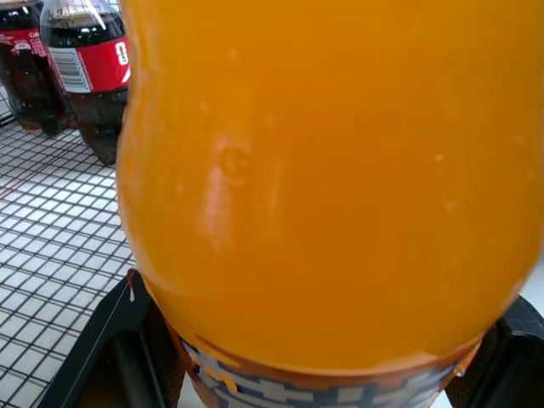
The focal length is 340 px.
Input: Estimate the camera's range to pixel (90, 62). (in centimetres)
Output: 23.4 cm
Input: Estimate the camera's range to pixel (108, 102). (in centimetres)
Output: 25.4 cm
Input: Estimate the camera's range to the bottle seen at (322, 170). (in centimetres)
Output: 4.6 cm
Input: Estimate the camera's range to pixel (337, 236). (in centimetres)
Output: 4.8 cm
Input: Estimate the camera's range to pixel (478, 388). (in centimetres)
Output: 6.6 cm
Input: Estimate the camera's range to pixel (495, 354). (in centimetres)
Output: 6.3 cm
